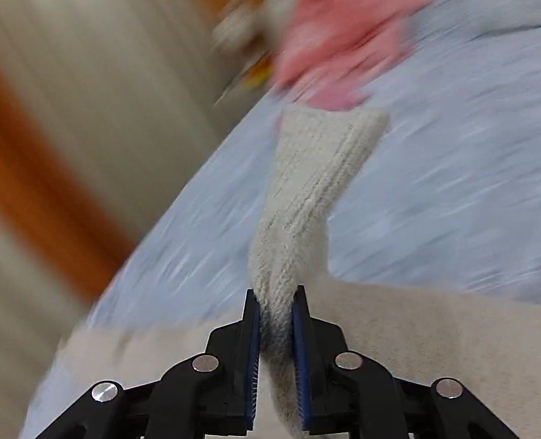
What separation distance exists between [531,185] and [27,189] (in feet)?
4.952

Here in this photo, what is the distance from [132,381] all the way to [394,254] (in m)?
0.447

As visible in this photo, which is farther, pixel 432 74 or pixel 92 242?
pixel 92 242

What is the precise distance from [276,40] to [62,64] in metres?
1.115

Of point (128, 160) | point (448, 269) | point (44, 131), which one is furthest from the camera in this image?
point (128, 160)

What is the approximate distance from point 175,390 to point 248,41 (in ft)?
6.992

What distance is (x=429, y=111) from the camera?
620 mm

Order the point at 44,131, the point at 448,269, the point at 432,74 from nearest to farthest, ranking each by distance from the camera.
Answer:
the point at 448,269 → the point at 432,74 → the point at 44,131

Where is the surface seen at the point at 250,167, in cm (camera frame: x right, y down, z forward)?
(-5.2, -13.2, 82.6)

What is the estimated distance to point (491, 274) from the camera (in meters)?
0.307

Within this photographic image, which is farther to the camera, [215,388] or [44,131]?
[44,131]

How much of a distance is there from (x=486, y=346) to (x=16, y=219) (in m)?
1.427

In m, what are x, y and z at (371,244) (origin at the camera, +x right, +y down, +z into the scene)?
(0.140, 0.035, 0.441)

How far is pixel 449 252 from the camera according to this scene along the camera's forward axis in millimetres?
361

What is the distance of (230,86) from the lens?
6.462 ft

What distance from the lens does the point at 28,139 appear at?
1050 millimetres

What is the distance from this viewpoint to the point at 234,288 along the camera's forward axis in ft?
1.683

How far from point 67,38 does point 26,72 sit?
10.87 inches

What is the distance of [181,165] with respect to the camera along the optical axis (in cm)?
169.9

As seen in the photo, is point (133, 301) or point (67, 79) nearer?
point (133, 301)

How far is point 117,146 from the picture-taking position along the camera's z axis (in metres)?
1.405

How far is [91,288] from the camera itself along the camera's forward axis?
1.241m

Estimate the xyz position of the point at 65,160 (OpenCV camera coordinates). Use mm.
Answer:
(-877, -254, 1190)
